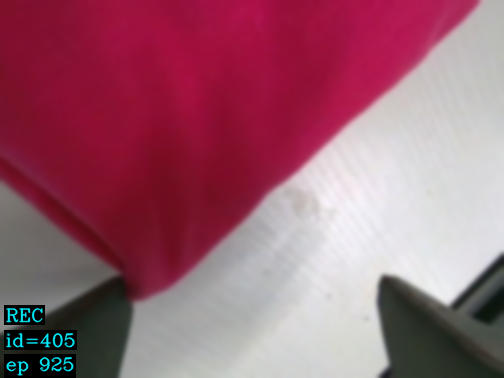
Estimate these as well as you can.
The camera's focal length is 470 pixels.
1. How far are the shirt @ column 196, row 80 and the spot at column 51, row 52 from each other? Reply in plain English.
~34 millimeters
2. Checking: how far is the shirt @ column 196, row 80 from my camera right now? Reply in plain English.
Its depth is about 123 millimeters.
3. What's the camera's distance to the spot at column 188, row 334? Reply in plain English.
172 millimeters.
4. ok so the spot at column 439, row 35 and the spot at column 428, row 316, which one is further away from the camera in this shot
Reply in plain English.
The farther one is the spot at column 439, row 35.
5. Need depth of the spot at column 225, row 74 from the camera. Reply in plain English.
Approximately 125 millimeters.
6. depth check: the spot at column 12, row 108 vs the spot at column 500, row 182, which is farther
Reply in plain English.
The spot at column 500, row 182 is deeper.
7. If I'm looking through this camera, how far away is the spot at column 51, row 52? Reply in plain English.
Roughly 110 millimeters from the viewpoint.
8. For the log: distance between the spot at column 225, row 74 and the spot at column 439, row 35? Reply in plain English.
Approximately 66 millimeters.
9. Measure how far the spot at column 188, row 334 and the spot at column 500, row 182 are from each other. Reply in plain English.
It's about 156 millimeters.
